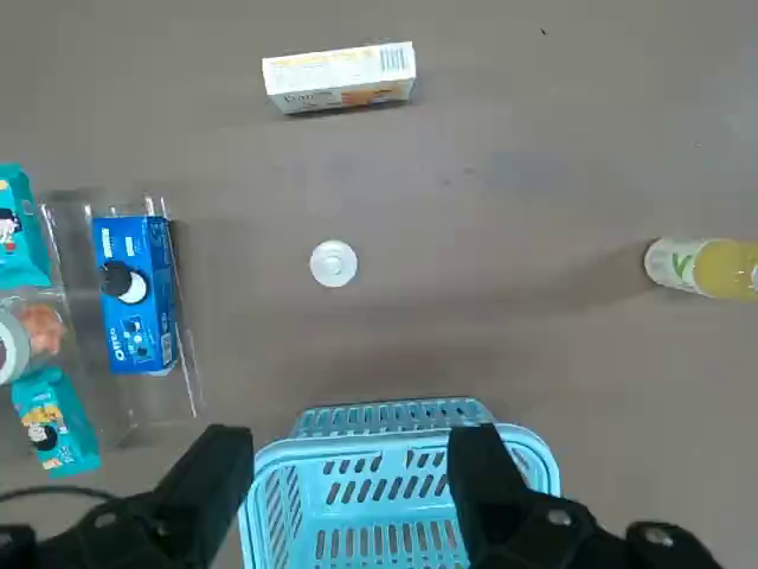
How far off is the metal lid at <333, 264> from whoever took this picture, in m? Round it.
It's 0.58 m away.
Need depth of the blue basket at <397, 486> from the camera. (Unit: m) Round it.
It's 0.64 m away.
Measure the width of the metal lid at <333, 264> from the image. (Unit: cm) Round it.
About 6 cm across.
